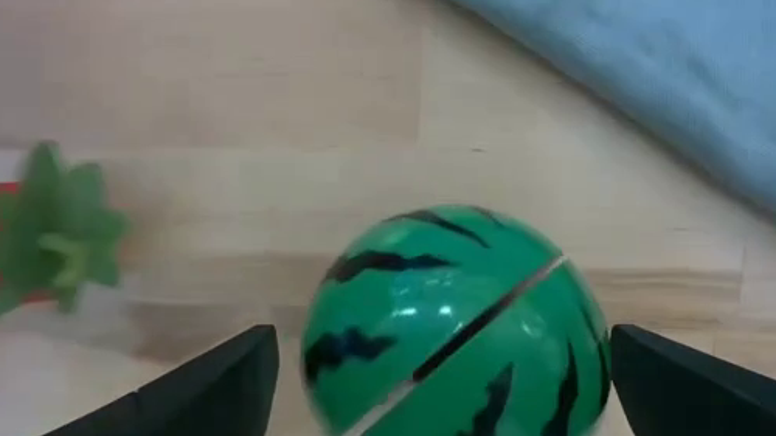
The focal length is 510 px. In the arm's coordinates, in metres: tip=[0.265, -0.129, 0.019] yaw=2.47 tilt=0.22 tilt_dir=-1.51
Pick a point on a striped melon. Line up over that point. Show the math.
Striped melon: pixel (455, 352)
Going straight down, the gripper lands at: (460, 346)
Offset right in the image ≈ 0.000 m
Offset up in the image ≈ 0.008 m
Image right, in the arm's axes = (cos(yaw), sin(yaw)) = (cos(2.47), sin(2.47)) = (-0.783, 0.622)
Image up, in the arm's axes = (-sin(yaw), cos(yaw)) = (-0.622, -0.783)
Move = offset right × image right + offset up × image up = 0.000 × (-0.783, 0.622) + 0.008 × (-0.622, -0.783) = (-0.005, -0.006) m
Target = tip + move = (0.265, -0.129) + (-0.005, -0.006) = (0.260, -0.135) m
Distance to move = √((-0.005)² + (-0.006)²) = 0.008 m
Lined up before the move (within 0.02 m)? 0.008 < 0.02, so yes
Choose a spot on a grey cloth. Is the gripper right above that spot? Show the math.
Grey cloth: pixel (724, 92)
Going straight down, the gripper lands at: (460, 346)
Offset right in the image ≈ 0.055 m
Offset up in the image ≈ 0.054 m
Image right, in the arm's axes = (cos(yaw), sin(yaw)) = (cos(2.47), sin(2.47)) = (-0.783, 0.622)
Image up, in the arm's axes = (-sin(yaw), cos(yaw)) = (-0.622, -0.783)
Move = offset right × image right + offset up × image up = 0.055 × (-0.783, 0.622) + 0.054 × (-0.622, -0.783) = (-0.077, -0.008) m
Target = tip + move = (0.265, -0.129) + (-0.077, -0.008) = (0.188, -0.137) m
Distance to move = √((-0.077)² + (-0.008)²) = 0.077 m
Lined up (within 0.02 m)? 0.077 ≥ 0.02, so no
